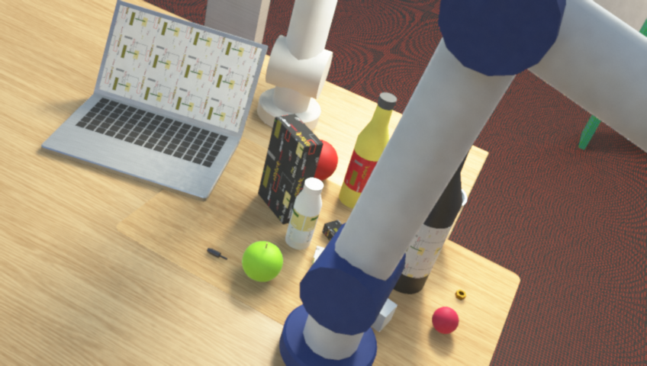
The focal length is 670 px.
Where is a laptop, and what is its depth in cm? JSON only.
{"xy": [164, 103], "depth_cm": 133.6}
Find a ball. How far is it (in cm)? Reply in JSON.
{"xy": [445, 320], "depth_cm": 104.2}
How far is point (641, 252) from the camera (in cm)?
282.8
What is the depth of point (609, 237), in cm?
285.7
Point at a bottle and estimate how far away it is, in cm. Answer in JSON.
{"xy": [367, 151], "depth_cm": 118.6}
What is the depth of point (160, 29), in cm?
131.7
